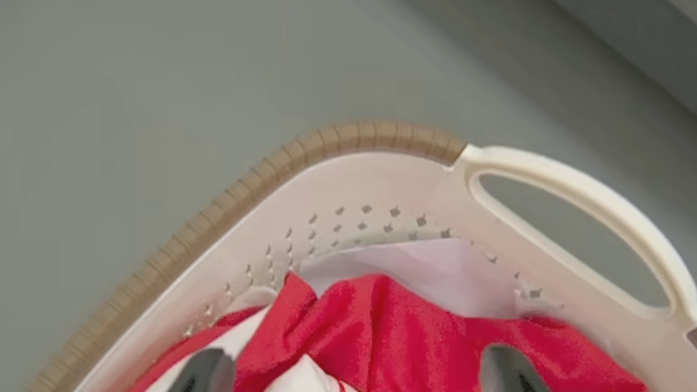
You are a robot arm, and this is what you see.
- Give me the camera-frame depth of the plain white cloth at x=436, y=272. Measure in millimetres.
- Approx. 309 millimetres.
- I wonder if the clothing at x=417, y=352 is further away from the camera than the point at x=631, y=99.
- No.
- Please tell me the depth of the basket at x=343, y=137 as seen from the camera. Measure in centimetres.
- Approx. 25.3 centimetres.
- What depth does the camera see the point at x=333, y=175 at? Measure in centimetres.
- Approx. 26.4 centimetres.
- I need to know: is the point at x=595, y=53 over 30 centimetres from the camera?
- Yes.
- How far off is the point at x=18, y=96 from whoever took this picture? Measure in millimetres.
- Approx. 415 millimetres.
